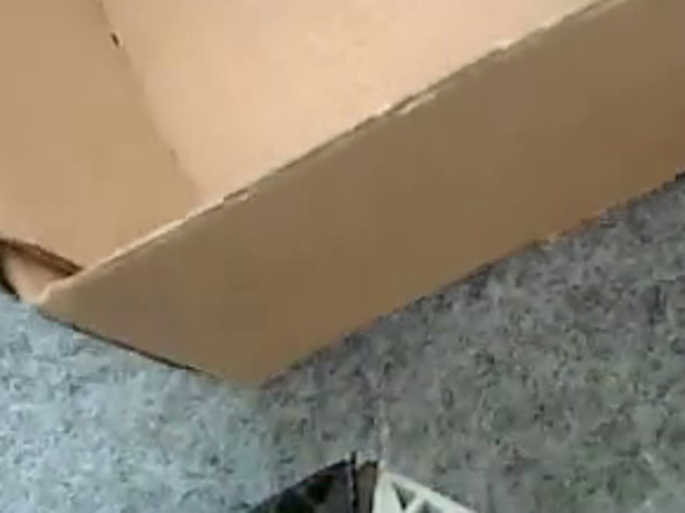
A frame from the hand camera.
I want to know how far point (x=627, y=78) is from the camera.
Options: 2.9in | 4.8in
4.8in
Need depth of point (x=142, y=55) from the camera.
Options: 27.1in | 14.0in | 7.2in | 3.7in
7.2in
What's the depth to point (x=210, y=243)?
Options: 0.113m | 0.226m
0.113m
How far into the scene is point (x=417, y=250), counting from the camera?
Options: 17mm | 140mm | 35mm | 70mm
140mm
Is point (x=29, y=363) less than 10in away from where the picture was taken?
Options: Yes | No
Yes
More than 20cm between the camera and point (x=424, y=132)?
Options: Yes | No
No
